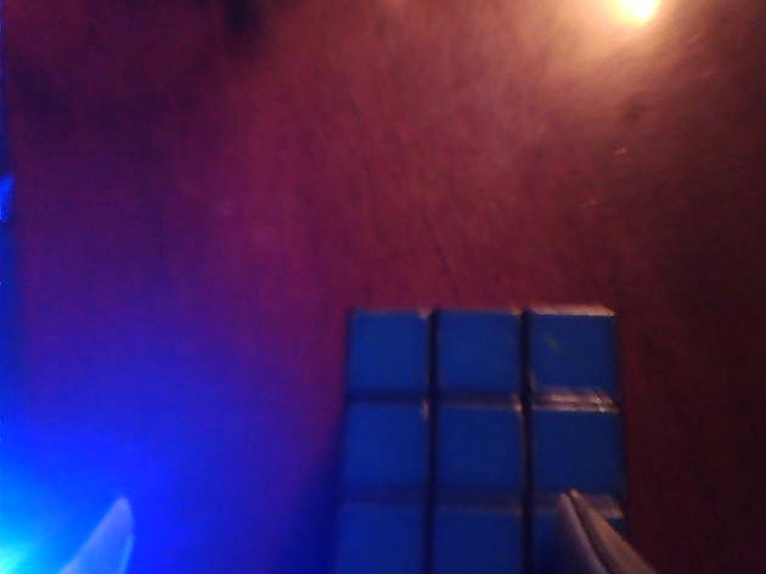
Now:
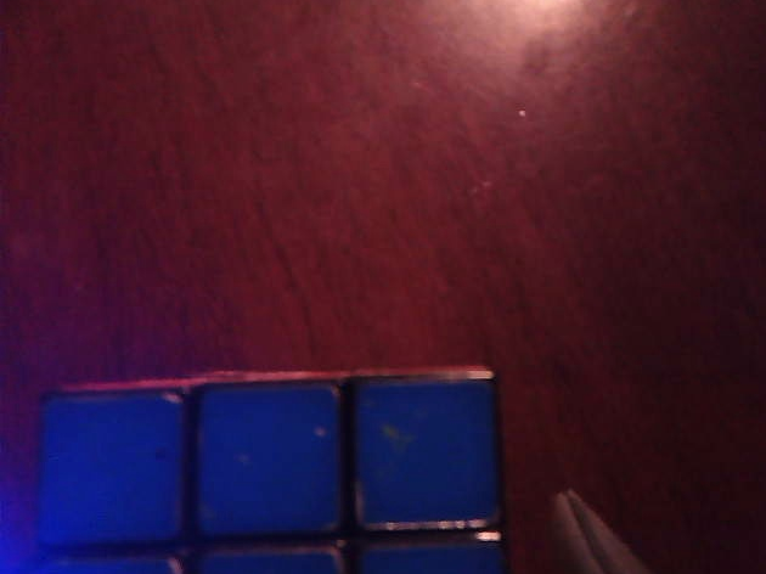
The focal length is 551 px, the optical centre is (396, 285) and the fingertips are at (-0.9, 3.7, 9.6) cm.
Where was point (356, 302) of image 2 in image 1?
[492, 283]
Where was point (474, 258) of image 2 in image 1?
[581, 255]
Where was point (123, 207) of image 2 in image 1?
[329, 211]
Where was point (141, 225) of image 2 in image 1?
[342, 224]
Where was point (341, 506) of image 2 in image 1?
[521, 381]
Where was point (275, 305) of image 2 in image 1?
[434, 284]
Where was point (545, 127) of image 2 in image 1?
[639, 161]
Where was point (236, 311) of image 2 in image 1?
[406, 286]
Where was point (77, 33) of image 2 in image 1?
[299, 87]
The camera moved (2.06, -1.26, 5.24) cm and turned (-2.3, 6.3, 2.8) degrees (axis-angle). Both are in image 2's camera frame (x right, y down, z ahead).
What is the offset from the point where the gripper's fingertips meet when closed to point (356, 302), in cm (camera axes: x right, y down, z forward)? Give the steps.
In image 1: (492, 283)
Lens distortion: small
Without the rotation = (492, 283) rotated by (2.3, -6.3, -2.8) degrees = (430, 258)
Disparity in x = 430 - 356 = 74 px
Pixels from centre = 430 - 396 = 34 px
Depth = (focal length * move right - pixels from centre * move ahead) / disparity = (551 * 2.06 - 34 * 5.24) / 74 = (1135.06 - 178.16) / 74 = 956.9 / 74 = 12.9 cm
Right of the camera = (x - centre x) * depth / focal length = (356 - 396) * 12.9 / 551 = -0.9 cm
Down from the camera = (y - centre y) * depth / focal length = (302 - 285) * 12.9 / 551 = 0.4 cm
Offset = (right, down, depth) - fingertips = (-0.9, 0.4, 12.9) - (-0.9, 3.7, 9.6) = (0.0, -3.3, 3.3) cm
Would the fingertips close on that exact spot? no
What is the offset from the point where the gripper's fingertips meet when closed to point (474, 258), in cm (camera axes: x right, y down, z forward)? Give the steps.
In image 1: (581, 255)
Lens distortion: small
Without the rotation = (581, 255) rotated by (2.3, -6.3, -2.8) degrees = (514, 227)
Disparity in x = 514 - 474 = 40 px
Pixels from centre = 514 - 396 = 118 px
Depth = (focal length * move right - pixels from centre * move ahead) / disparity = (551 * 2.06 - 118 * 5.24) / 40 = (1135.06 - 618.32) / 40 = 516.74 / 40 = 12.9 cm
Right of the camera = (x - centre x) * depth / focal length = (474 - 396) * 12.9 / 551 = 1.8 cm
Down from the camera = (y - centre y) * depth / focal length = (258 - 285) * 12.9 / 551 = -0.6 cm
Offset = (right, down, depth) - fingertips = (1.8, -0.6, 12.9) - (-0.9, 3.7, 9.6) = (2.7, -4.3, 3.3) cm
Would the fingertips close on that exact spot? no
